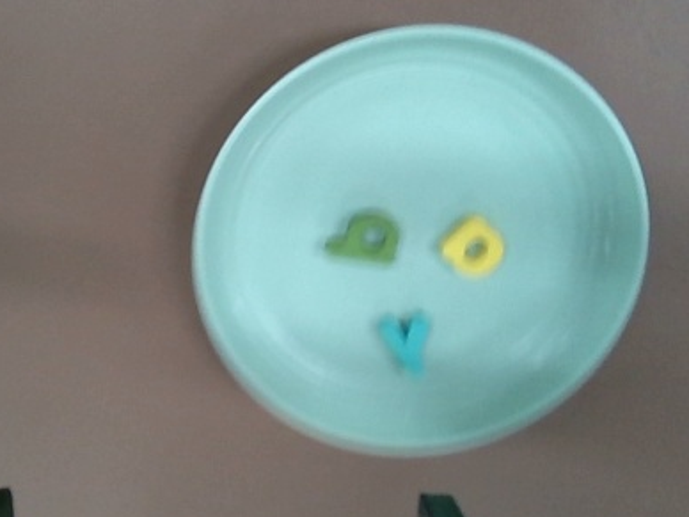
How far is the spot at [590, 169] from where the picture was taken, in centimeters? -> approx. 31.2 cm
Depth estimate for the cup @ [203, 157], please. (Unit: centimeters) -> I can't see the cup here.
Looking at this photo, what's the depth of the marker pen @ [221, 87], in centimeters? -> I don't see a marker pen.
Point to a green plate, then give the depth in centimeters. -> [530, 132], 31.0 cm
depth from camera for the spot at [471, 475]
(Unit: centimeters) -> approx. 38.3 cm
